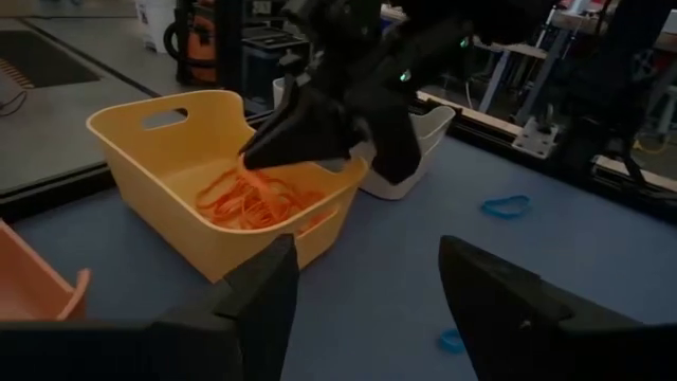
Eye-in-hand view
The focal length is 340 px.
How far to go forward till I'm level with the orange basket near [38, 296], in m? 0.076 meters along the approach axis.
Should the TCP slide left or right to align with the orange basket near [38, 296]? left
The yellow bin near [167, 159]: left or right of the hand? Left, as far as I can tell.
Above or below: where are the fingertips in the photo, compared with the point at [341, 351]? The fingertips appear above the point at [341, 351] in the photo.
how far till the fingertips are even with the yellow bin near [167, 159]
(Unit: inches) I'd say 9.3 inches.
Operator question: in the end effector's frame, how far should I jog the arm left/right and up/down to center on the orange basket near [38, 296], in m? Go 0.195 meters left and 0.074 meters down.
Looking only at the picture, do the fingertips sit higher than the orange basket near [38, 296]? Yes.
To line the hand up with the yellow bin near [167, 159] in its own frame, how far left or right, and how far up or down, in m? You'd move 0.186 meters left and 0.029 meters down.
